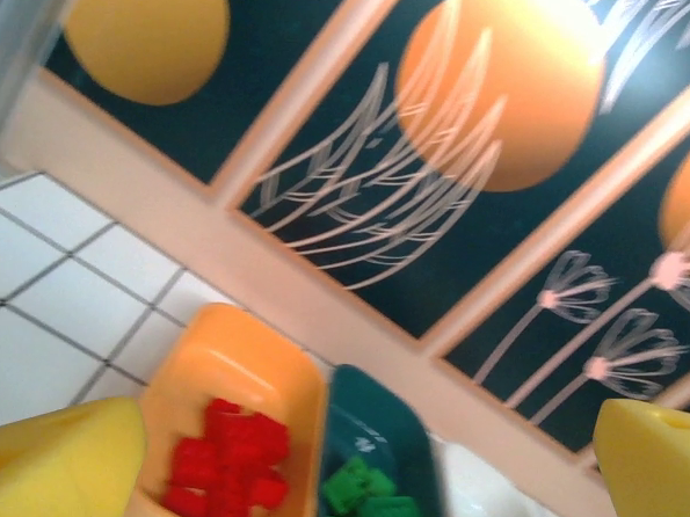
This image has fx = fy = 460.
| required lateral move for the green lego at column 382, row 512 | right |
| Cam-frame end effector up/down to face the green lego at column 382, row 512 | down |
